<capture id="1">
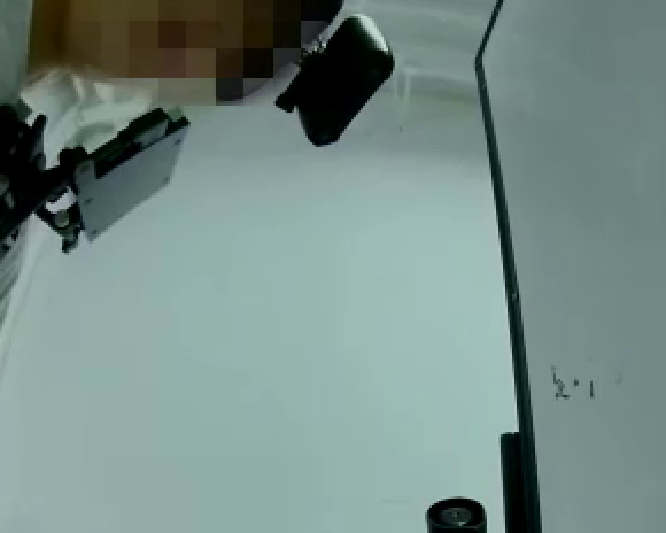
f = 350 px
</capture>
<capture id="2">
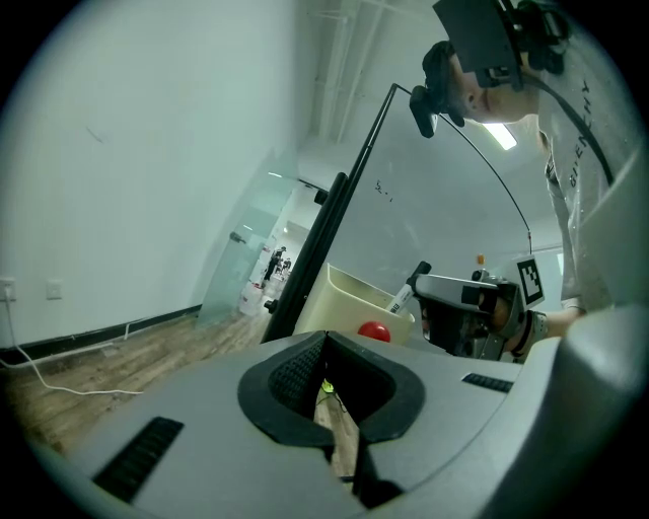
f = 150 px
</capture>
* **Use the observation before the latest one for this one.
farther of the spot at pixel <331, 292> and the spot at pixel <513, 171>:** spot at pixel <331, 292>
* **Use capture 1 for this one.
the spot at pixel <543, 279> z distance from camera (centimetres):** 23.0
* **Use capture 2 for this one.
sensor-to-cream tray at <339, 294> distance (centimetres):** 14.5
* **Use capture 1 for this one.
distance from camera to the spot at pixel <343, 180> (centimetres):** 197.6
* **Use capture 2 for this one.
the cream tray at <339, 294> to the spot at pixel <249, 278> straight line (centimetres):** 252.1
